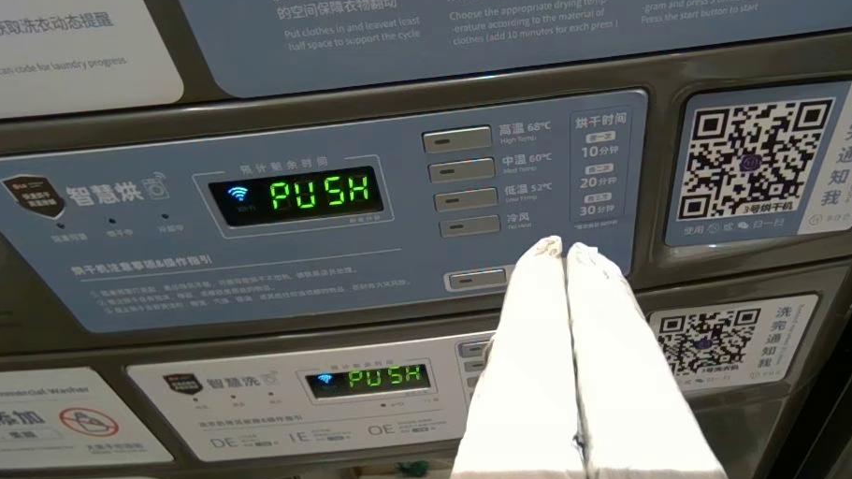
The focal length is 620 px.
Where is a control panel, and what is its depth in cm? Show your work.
Pixel: (301, 193)
Edge pixels: (17, 250), (637, 184)
Apparent span = √((637 - 17)² + (250 - 184)²) = 624 px
True span ≈ 27.8 cm
Depth = focal length × true span / apparent span = 620 × 27.8 / 624 = 27.6 cm
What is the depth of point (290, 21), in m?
0.207
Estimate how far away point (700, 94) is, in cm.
25.1
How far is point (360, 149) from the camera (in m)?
0.244
